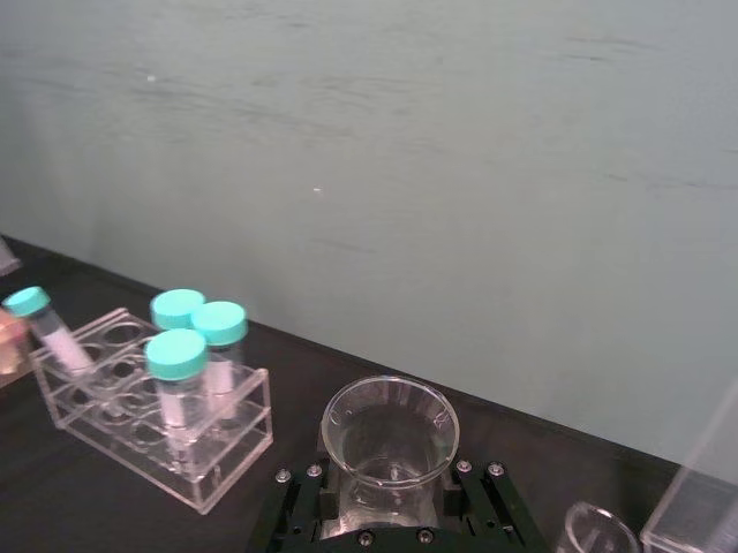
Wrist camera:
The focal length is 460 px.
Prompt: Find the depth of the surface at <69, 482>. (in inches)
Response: I'd say 12.4 inches.

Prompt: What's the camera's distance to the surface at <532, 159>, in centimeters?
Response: It's roughly 55.1 centimeters from the lens.

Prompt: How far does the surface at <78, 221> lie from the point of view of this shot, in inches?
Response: Estimated at 41.4 inches.

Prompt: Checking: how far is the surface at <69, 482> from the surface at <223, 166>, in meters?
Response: approx 0.572 meters

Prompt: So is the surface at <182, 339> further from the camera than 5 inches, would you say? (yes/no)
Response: yes

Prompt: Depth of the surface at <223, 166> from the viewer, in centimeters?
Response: It's 77.7 centimeters away.

